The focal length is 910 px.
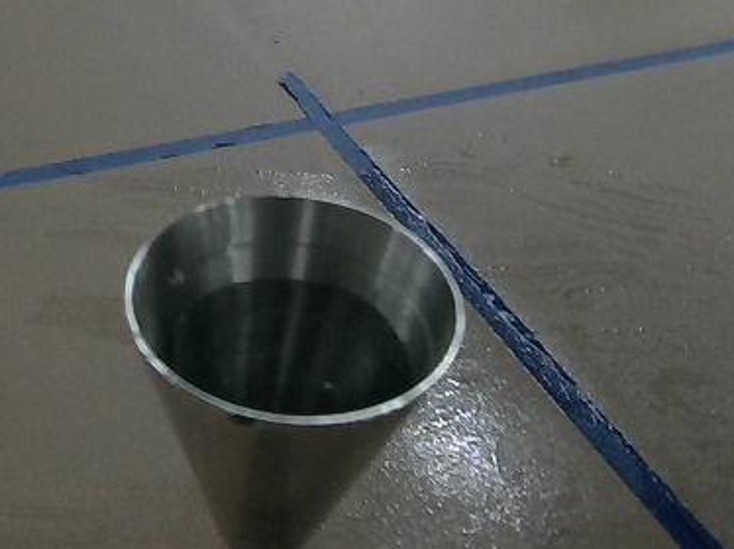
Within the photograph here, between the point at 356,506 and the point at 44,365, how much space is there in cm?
10.5

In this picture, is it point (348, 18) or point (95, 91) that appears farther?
point (348, 18)

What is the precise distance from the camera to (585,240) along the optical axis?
1.177ft

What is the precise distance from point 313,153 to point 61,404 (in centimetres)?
15.6

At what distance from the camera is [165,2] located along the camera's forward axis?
461 mm

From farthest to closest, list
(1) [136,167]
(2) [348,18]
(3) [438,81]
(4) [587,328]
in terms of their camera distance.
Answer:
(2) [348,18] > (3) [438,81] > (1) [136,167] > (4) [587,328]

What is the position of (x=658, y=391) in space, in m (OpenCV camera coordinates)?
(0.094, 0.038, 0.308)

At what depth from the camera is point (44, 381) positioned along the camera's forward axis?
0.893 ft

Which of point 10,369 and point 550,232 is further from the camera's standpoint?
point 550,232

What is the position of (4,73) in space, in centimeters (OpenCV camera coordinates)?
(-16.3, -9.1, 39.6)

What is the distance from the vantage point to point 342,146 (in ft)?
1.257

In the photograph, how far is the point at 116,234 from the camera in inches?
12.71

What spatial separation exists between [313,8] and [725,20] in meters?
0.229

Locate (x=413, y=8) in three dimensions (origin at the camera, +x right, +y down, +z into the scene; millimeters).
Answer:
(25, -142, 488)

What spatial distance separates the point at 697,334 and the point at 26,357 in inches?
8.89

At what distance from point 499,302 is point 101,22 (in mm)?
251

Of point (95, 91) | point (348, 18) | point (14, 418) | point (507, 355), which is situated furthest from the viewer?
point (348, 18)

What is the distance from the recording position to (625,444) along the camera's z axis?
0.288 metres

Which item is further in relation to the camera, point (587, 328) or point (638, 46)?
point (638, 46)

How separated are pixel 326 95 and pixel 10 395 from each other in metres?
0.208

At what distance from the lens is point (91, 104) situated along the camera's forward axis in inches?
15.21

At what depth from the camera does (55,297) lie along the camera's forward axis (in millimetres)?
298

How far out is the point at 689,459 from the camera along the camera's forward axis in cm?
28.9
